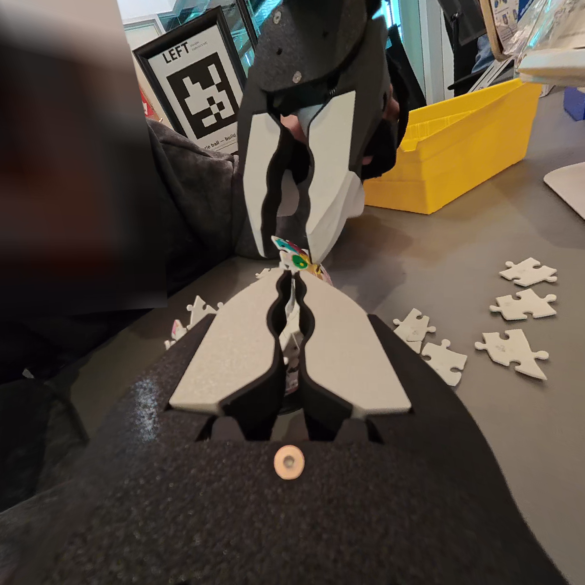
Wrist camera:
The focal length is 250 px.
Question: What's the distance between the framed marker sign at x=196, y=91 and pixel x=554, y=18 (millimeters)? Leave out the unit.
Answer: 743

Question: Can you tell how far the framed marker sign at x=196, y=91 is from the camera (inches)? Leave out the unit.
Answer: 26.5

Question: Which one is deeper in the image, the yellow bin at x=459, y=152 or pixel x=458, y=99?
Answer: pixel x=458, y=99

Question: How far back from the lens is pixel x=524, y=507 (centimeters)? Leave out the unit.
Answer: 11.2

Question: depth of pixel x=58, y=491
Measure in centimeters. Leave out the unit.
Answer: 18.1

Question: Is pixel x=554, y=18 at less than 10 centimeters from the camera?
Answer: no

